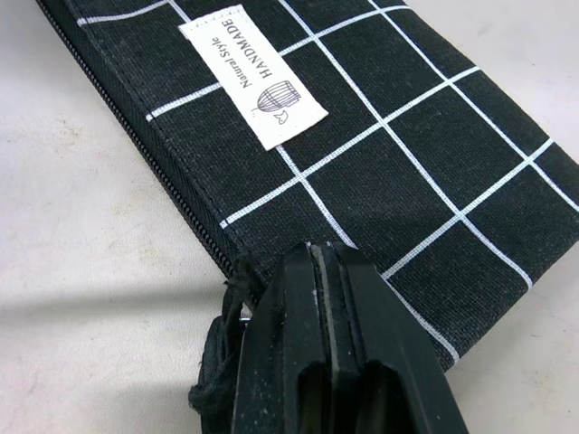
- measured depth of point (460, 108): 13.2 centimeters
- viewer distance to point (280, 86): 12.1 centimeters
- range to point (470, 269): 10.8 centimeters
